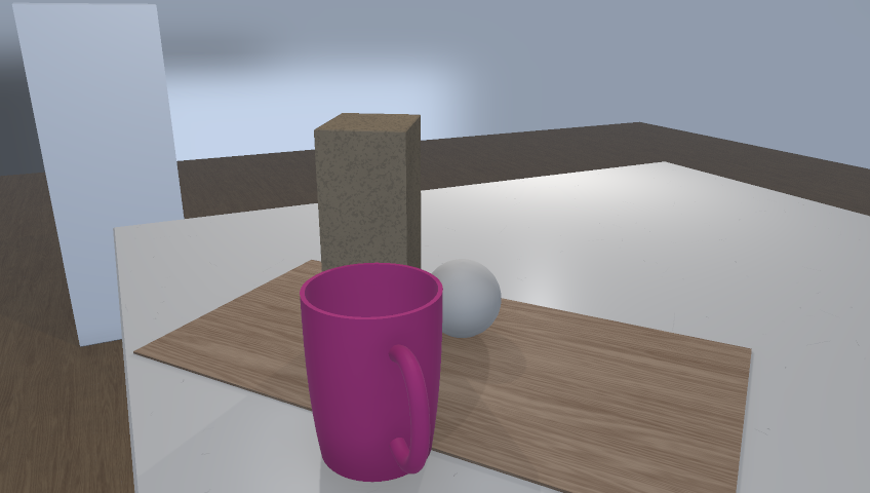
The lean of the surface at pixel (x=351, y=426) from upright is 4°.
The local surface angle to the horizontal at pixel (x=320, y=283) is 90°.
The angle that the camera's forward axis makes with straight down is 70°.
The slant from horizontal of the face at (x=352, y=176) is 90°.
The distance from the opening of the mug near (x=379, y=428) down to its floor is 10.2 centimeters.
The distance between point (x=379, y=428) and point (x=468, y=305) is 17.3 centimeters.
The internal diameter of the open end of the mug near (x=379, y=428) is 7.8 centimeters.
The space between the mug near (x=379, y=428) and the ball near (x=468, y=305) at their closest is 9.4 centimeters.
